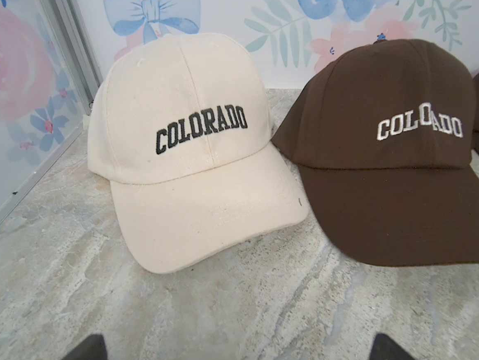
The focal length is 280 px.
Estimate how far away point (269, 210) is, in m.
0.209
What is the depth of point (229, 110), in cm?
24.3
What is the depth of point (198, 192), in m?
0.224
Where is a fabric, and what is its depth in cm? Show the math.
Position in the image: (205, 189)
Edges: (144, 45), (224, 248)
Size in pixels = sqrt((224 - 144)**2 + (248 - 45)**2) = 218 px
Actual size ~ 17.6 cm
Distance from the camera = focal length * actual size / size in pixels = 280 * 17.6 / 218 = 22.6 cm
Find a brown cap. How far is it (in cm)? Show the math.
Position in the image: (375, 132)
Edges: (351, 50), (427, 264)
Size in pixels = sqrt((427 - 351)**2 + (264 - 50)**2) = 227 px
Actual size ~ 18.8 cm
Distance from the camera = focal length * actual size / size in pixels = 280 * 18.8 / 227 = 23.2 cm
